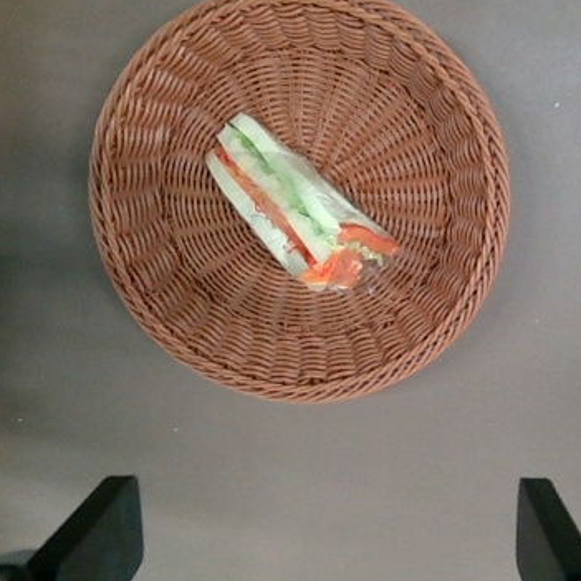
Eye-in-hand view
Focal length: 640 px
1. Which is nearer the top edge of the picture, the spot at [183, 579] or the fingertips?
The fingertips
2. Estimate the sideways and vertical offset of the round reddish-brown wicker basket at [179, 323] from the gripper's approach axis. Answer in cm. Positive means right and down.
-13.8, 3.2
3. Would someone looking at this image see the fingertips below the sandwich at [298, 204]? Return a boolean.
True
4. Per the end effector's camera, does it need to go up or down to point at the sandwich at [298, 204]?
up
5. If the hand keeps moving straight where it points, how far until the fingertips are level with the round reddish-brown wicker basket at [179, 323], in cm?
31.9
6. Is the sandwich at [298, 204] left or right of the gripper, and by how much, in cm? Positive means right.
-3.8
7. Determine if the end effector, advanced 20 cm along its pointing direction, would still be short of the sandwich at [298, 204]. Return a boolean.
True
